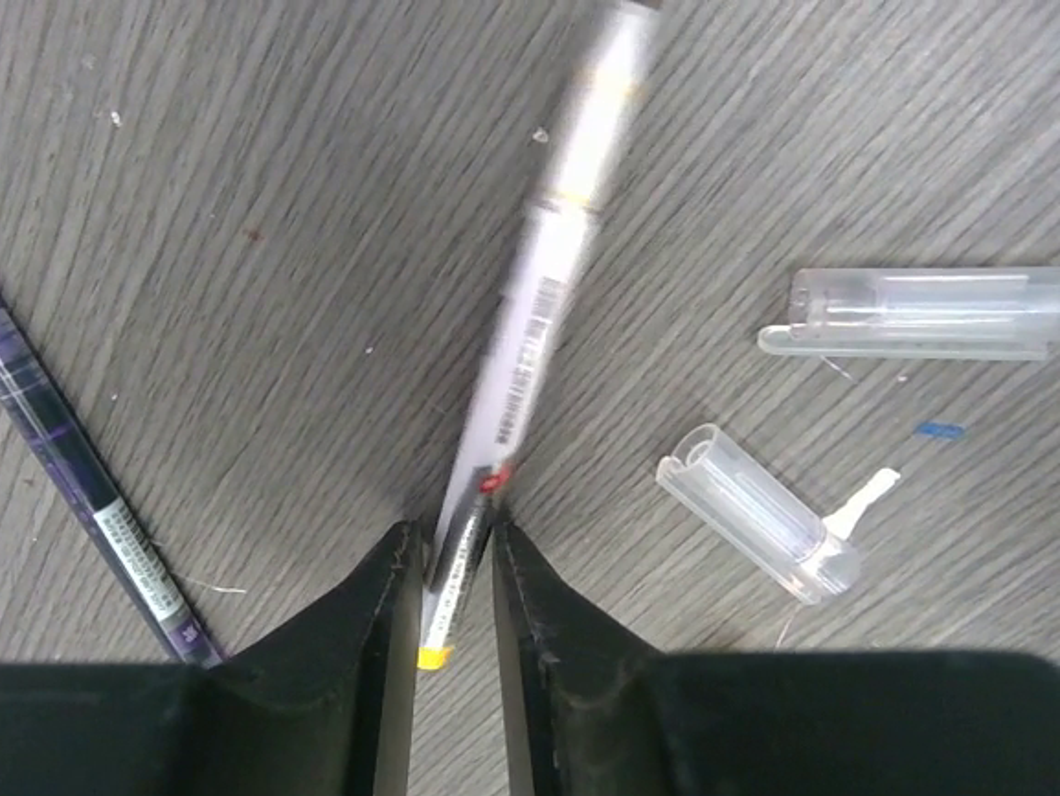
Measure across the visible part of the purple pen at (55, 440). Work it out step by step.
True size ≈ 1.0 cm
Edge pixels: (35, 454), (79, 425)
Size in the image = √((79 - 35)² + (454 - 425)²) = 53 px
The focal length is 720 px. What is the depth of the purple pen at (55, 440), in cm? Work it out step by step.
Distance from the camera = focal length × true size / size in the image = 720 × 1.0 / 53 = 13.6 cm
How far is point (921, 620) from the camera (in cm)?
14.5
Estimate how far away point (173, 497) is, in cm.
15.7
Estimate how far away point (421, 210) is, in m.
0.121
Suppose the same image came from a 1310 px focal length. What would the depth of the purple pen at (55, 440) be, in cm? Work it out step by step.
Distance from the camera = focal length × true size / size in the image = 1310 × 1.0 / 53 = 24.7 cm
